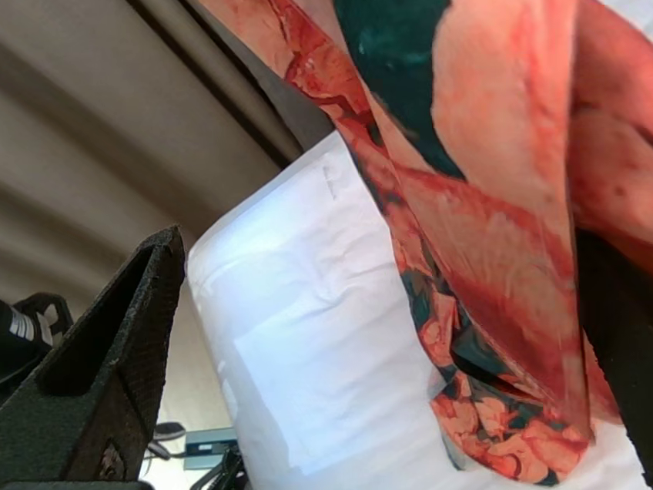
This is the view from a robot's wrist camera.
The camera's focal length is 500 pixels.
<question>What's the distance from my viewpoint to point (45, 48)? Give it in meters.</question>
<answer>About 1.034 meters.</answer>
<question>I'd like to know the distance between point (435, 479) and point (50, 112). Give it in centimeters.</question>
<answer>About 115.5 centimeters.</answer>
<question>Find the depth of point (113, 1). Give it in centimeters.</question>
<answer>About 105.2 centimeters.</answer>
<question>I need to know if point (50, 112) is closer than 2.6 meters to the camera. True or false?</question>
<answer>True.</answer>
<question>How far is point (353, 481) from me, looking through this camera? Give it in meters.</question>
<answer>About 0.646 meters.</answer>
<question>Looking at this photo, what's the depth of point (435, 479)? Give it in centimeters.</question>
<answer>About 60.6 centimeters.</answer>
